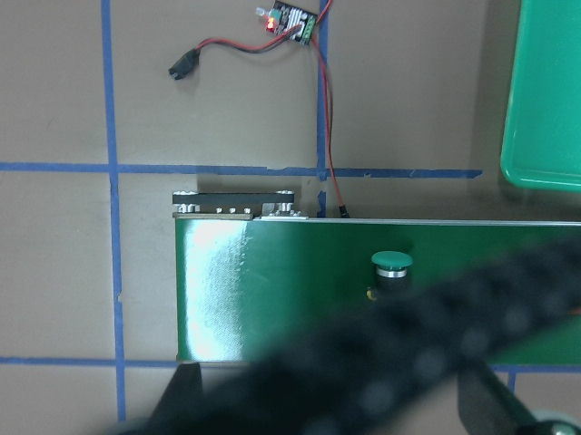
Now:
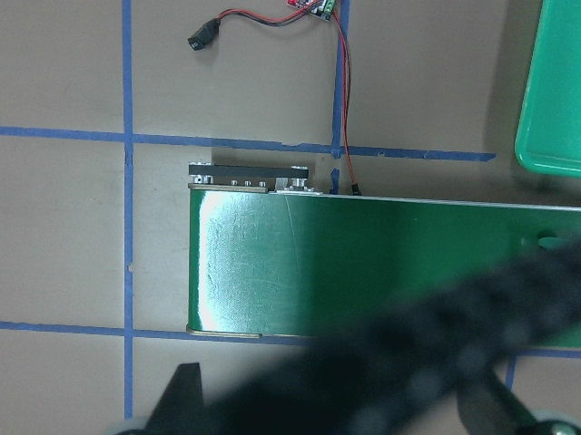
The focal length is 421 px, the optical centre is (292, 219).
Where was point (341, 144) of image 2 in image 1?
[327, 166]
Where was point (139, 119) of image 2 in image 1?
[123, 149]
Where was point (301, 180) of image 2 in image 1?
[288, 205]
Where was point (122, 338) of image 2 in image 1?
[113, 369]
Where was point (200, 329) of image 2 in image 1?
[190, 358]
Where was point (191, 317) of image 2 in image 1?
[180, 347]
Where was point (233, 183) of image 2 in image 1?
[218, 211]
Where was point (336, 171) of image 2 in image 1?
[323, 194]
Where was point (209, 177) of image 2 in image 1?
[193, 205]
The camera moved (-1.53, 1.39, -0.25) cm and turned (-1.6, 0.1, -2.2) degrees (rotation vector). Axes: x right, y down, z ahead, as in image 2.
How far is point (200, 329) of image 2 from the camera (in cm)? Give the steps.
In image 1: (190, 358)
Lens distortion: small
With the camera's turn undone = (190, 358) rotated by (1.6, -0.1, 2.2) degrees = (185, 341)
Shift in x = 185 - 200 = -15 px
Pixels from centre = 185 - 292 = -107 px
Depth = (focal length · move right - pixels from centre · move ahead) / shift = (421 · (-1.53) - (-107) · (-0.25)) / (-15) = (-644.13 - 26.75) / (-15) = -670.88 / (-15) = 44.7 cm
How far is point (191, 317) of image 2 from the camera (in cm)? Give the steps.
In image 1: (180, 347)
Lens distortion: small
With the camera's turn undone = (180, 347) rotated by (1.6, -0.1, 2.2) degrees = (176, 330)
Shift in x = 176 - 191 = -15 px
Pixels from centre = 176 - 292 = -116 px
Depth = (focal length · move right - pixels from centre · move ahead) / shift = (421 · (-1.53) - (-116) · (-0.25)) / (-15) = (-644.13 - 29) / (-15) = -673.13 / (-15) = 44.9 cm
